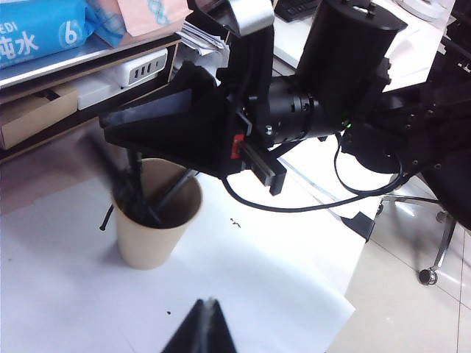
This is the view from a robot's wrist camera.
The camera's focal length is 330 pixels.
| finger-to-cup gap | 208 millimetres |
